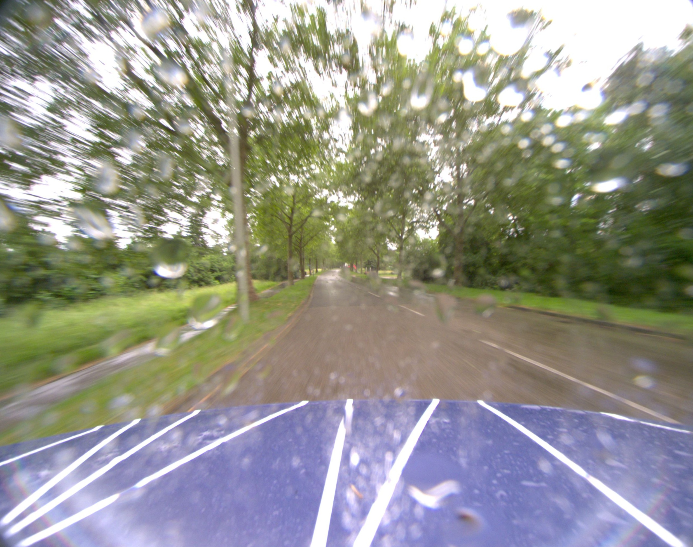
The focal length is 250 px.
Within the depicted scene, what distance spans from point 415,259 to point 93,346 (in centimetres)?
3657

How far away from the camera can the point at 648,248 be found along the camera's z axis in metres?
9.37

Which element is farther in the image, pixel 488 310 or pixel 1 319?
pixel 1 319

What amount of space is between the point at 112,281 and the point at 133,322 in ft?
45.7

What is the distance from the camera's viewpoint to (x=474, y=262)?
26288mm

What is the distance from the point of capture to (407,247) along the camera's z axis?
42522 mm

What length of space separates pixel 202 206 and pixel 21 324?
17.4m

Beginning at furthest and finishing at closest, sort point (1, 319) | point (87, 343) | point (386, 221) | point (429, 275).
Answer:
1. point (429, 275)
2. point (386, 221)
3. point (1, 319)
4. point (87, 343)

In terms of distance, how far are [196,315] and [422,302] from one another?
597 inches

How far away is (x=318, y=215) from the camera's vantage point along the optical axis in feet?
100

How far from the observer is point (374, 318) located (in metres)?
8.28

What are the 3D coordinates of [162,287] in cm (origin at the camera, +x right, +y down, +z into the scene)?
(-2105, 156, 2966)

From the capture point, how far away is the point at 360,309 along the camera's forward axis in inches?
393

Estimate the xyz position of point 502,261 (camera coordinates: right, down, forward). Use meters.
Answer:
(17.57, -1.40, 28.20)

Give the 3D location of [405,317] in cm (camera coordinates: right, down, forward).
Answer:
(193, 143, 824)

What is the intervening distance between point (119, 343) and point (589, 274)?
2473 centimetres

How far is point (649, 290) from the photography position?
12.7 meters

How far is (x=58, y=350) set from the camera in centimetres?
950

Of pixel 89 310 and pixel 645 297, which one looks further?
pixel 89 310

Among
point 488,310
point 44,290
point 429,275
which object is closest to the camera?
point 488,310

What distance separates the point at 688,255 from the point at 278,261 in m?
61.7

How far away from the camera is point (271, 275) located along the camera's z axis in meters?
61.6
